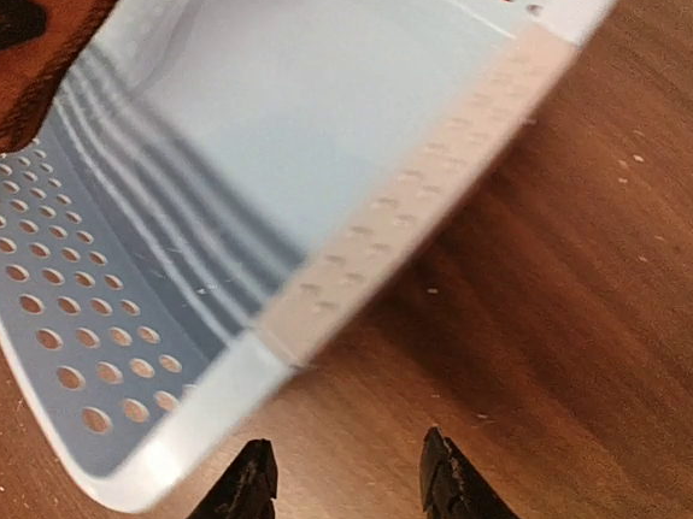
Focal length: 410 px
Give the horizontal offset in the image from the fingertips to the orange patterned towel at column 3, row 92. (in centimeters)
Left 12.5cm.
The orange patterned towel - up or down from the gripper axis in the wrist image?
Up.
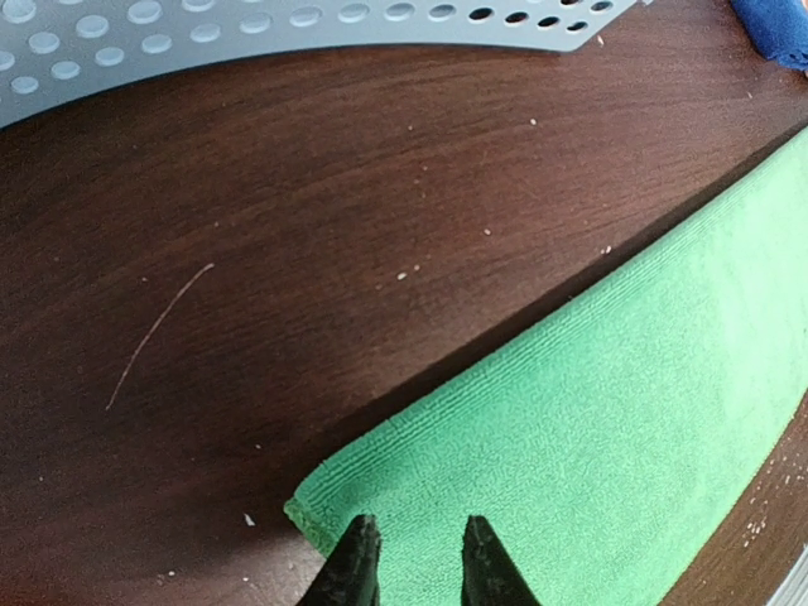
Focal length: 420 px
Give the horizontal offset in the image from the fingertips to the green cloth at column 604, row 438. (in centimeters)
Right 6.9cm.
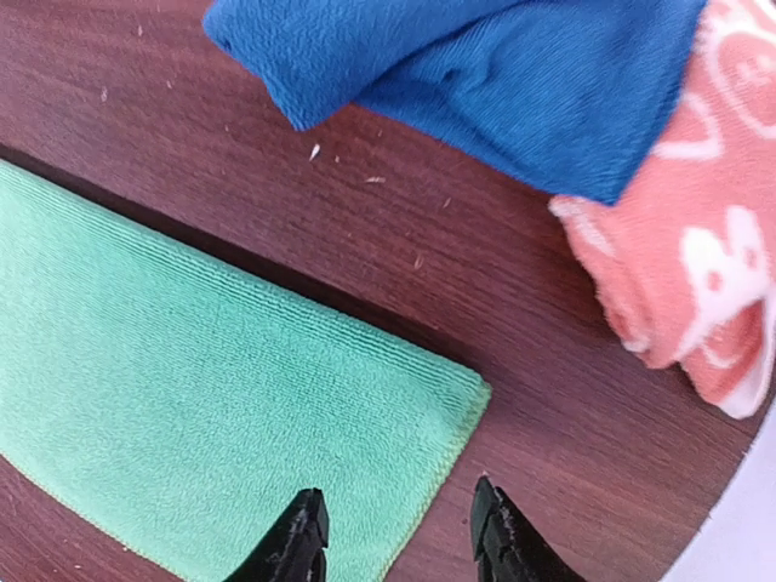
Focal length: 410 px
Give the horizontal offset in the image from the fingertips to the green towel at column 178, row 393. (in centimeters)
Left 8.6cm.
